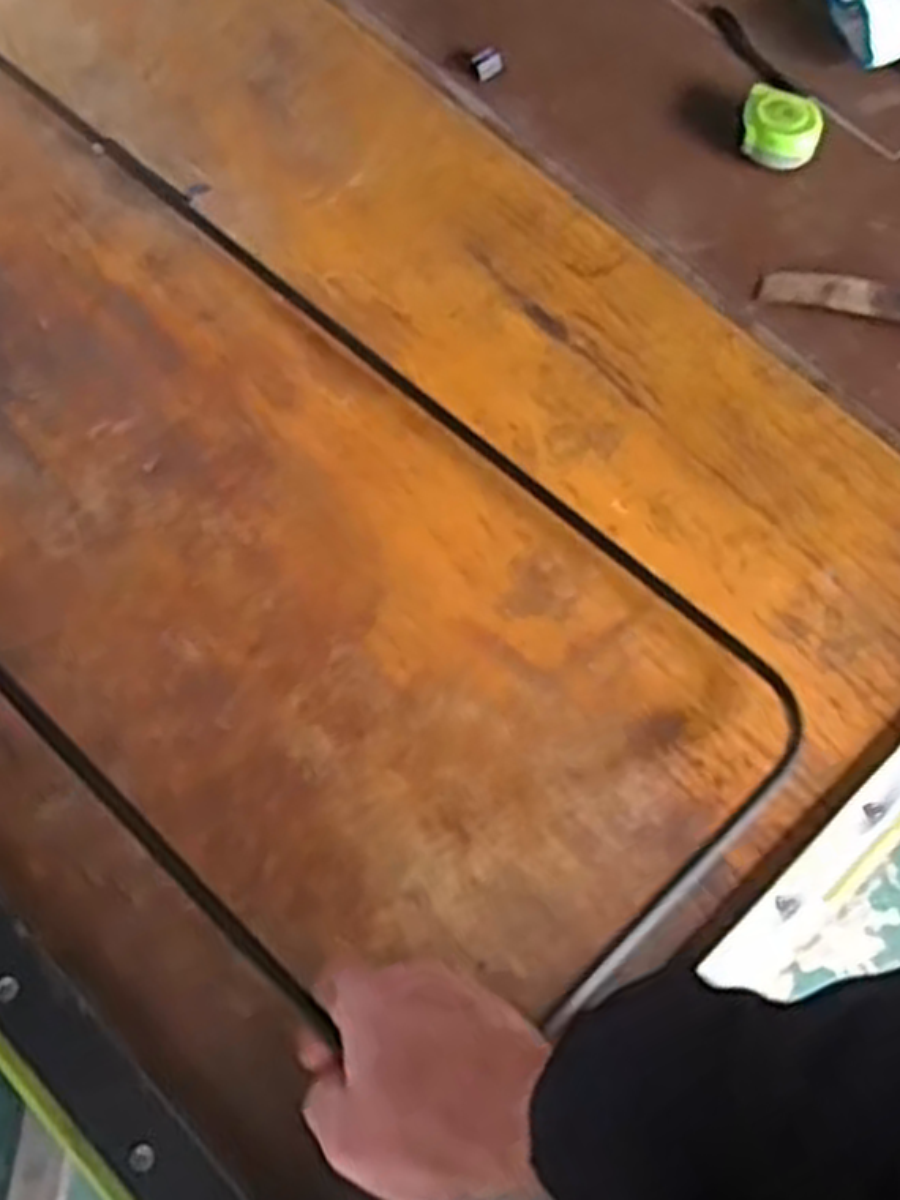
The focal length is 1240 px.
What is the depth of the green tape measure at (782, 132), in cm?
90.8
